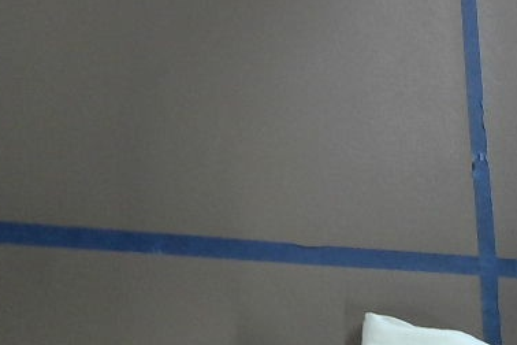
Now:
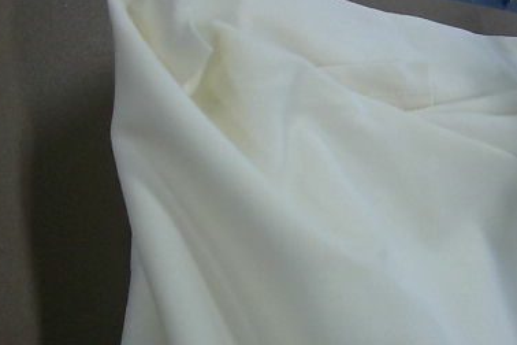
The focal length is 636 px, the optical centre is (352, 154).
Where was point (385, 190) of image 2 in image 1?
out of view
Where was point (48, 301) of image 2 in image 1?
out of view
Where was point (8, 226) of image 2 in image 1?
out of view
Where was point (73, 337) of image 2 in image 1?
out of view
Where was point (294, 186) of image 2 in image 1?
out of view
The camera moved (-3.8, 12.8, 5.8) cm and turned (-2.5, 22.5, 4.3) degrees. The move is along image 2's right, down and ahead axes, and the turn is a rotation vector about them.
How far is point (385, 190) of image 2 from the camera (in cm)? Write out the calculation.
Same point in image 1: out of view, so can't triangulate
Estimated depth ~ 24.1 cm
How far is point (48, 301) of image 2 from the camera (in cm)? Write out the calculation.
Same point in image 1: out of view, so can't triangulate
Estimated depth ~ 17.8 cm
